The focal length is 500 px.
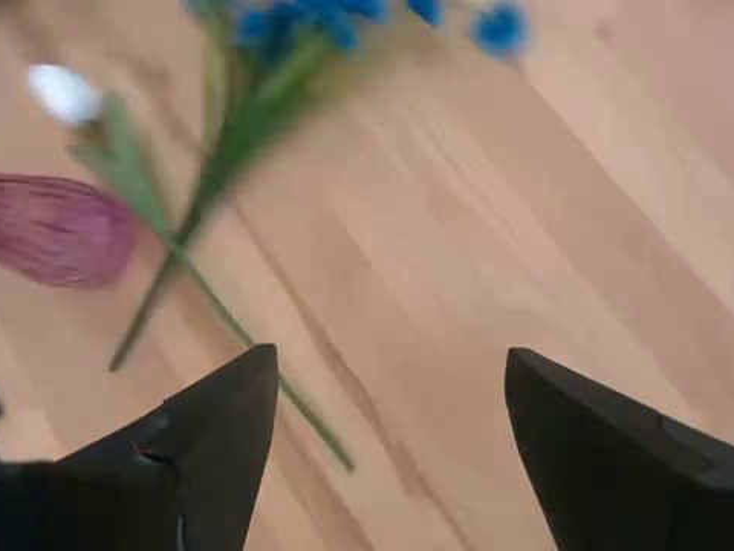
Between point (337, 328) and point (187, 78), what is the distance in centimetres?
19.5

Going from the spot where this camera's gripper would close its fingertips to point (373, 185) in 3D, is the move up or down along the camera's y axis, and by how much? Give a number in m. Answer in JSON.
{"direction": "up", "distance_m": 0.074}

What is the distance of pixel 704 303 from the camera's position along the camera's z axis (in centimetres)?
27.7

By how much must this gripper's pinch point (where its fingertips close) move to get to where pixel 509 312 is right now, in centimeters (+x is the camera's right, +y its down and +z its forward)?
(7.6, 0.3, 17.9)

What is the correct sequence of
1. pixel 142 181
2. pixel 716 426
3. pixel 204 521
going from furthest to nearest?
pixel 142 181 > pixel 716 426 > pixel 204 521

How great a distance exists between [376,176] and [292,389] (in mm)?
139

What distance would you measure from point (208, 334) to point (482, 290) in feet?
0.558

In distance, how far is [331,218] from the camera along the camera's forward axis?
30.4cm

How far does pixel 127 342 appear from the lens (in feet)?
1.026

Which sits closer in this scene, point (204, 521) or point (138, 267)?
point (204, 521)

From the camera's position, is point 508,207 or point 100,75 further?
point 100,75

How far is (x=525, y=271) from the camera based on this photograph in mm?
289

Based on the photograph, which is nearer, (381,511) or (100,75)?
(381,511)

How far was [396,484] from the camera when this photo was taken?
287mm

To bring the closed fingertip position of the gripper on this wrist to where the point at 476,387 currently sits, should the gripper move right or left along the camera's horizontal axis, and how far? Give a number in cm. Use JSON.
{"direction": "right", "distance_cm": 5.6}

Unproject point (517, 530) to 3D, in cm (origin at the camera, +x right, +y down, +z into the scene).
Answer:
(8.4, 14.3, 27.9)

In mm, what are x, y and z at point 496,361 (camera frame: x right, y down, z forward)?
(74, 50, 287)

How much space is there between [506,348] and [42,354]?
0.981 ft

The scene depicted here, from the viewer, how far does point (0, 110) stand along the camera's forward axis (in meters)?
0.344

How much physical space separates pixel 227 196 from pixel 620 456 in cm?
28.5

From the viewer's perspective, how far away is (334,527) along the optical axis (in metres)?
0.289

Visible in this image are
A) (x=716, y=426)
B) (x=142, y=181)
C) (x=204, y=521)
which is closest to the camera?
(x=204, y=521)

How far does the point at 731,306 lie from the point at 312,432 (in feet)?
0.805

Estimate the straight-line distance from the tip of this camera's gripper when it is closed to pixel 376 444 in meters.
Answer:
0.198

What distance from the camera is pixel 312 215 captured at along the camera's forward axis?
0.306m

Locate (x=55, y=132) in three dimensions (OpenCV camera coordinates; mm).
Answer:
(-218, -100, 336)

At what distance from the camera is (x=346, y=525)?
289mm
